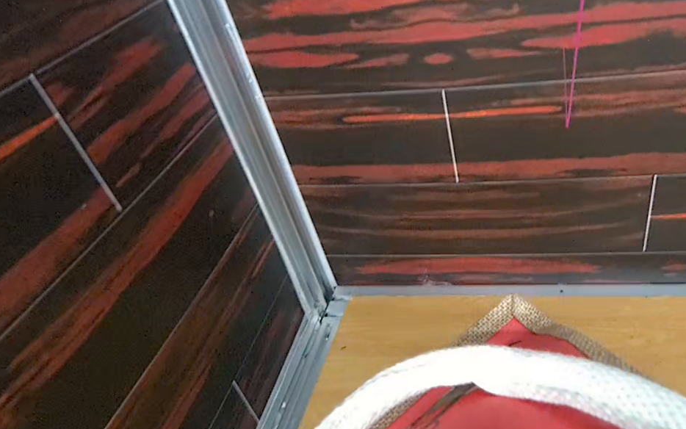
The camera depth at the point at <114, 80> is 481 mm.
When the point at <95, 38> and the point at <174, 75> are compared by distance to the camera, the closer is the point at <95, 38>.
The camera is separated from the point at <164, 17> by 535 mm.
In this image, the depth of the point at <145, 302> is roughly 498 mm.
